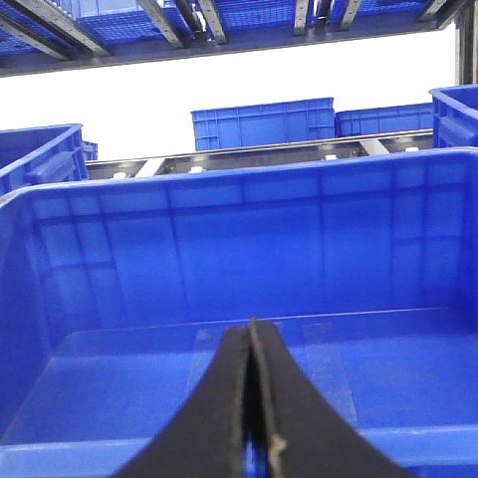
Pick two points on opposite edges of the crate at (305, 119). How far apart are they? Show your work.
Real size ≈ 41.9 cm
Opposite edges: (195, 131), (333, 117)
Size in pixels = √((333 − 195)² + (131 − 117)²) = 139 px
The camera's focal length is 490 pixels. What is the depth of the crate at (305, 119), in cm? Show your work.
Distance = focal length × real size ÷ size in pixels = 490 × 41.9 ÷ 139 = 147.7 cm
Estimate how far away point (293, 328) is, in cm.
48.1
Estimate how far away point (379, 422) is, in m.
0.368
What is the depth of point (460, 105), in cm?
62.3
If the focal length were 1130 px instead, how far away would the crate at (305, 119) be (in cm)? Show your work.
Distance = focal length × real size ÷ size in pixels = 1130 × 41.9 ÷ 139 = 340.6 cm
